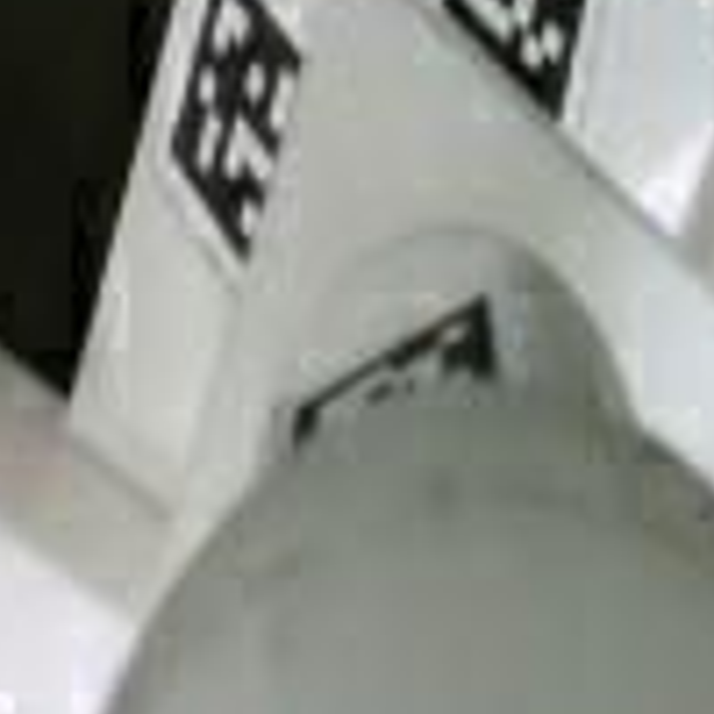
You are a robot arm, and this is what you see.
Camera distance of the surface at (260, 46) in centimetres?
16.6cm
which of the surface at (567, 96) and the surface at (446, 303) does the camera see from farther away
the surface at (567, 96)
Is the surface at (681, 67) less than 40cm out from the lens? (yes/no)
yes
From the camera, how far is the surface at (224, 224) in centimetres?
17.1cm
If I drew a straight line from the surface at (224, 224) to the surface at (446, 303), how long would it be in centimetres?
6.6cm
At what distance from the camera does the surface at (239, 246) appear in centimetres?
16.9cm
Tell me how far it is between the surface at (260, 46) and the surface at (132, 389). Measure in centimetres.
4.0cm
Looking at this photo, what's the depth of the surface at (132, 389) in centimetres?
18.4cm
